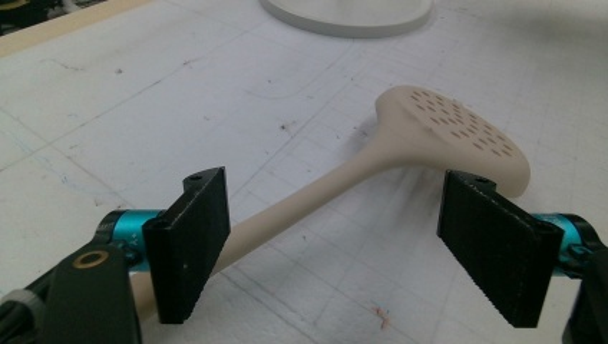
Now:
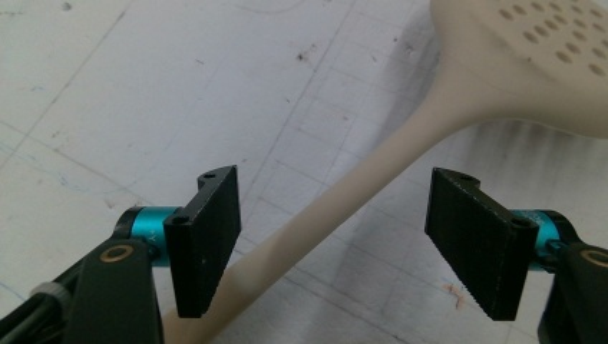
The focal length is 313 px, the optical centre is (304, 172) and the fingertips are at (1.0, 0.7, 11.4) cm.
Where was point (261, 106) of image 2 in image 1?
[245, 153]
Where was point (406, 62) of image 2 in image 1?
[361, 142]
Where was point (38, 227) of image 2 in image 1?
[24, 211]
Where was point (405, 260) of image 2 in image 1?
[341, 281]
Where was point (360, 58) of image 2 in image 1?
[328, 134]
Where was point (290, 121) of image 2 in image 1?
[265, 166]
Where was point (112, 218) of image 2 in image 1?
[96, 215]
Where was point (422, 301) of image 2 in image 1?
[351, 319]
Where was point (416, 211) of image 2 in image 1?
[355, 244]
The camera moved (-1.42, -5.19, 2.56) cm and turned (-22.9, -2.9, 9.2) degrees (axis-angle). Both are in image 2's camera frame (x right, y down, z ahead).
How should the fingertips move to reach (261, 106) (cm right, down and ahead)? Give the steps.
Match in image 1: (245, 153)
Lens distortion: small
Corrected for the turn = (245, 153) rotated by (22.9, 2.9, -9.2) degrees = (243, 28)
Parallax in y = 28 - 106 = -78 px
Pixels from centre = 28 - 172 = -144 px
Depth = (focal length × move down - pixels from centre × move ahead) / parallax = (313 × (-5.19) - (-144) × 2.56) / (-78) = (-1624.47 - (-368.64)) / (-78) = -1255.83 / (-78) = 16.1 cm
Right of the camera = (x - centre x) × depth / focal length = (261 - 304) × 16.1 / 313 = -2.2 cm
Down from the camera = (y - centre y) × depth / focal length = (106 - 172) × 16.1 / 313 = -3.4 cm
Offset = (right, down, depth) - fingertips = (-2.2, -3.4, 16.1) - (1.0, 0.7, 11.4) = (-3.2, -4.1, 4.7) cm
Between the fingers? no
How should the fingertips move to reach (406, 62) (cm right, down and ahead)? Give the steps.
Match in image 1: (361, 142)
Lens distortion: small
Corrected for the turn = (361, 142) rotated by (22.9, 2.9, -9.2) degrees = (369, -10)
Parallax in y = -10 - 62 = -72 px
Pixels from centre = -10 - 172 = -182 px
Depth = (focal length × move down - pixels from centre × move ahead) / parallax = (313 × (-5.19) - (-182) × 2.56) / (-72) = (-1624.47 - (-465.92)) / (-72) = -1158.55 / (-72) = 16.1 cm
Right of the camera = (x - centre x) × depth / focal length = (406 - 304) × 16.1 / 313 = 5.2 cm
Down from the camera = (y - centre y) × depth / focal length = (62 - 172) × 16.1 / 313 = -5.7 cm
Offset = (right, down, depth) - fingertips = (5.2, -5.7, 16.1) - (1.0, 0.7, 11.4) = (4.2, -6.4, 4.7) cm
Between the fingers? no
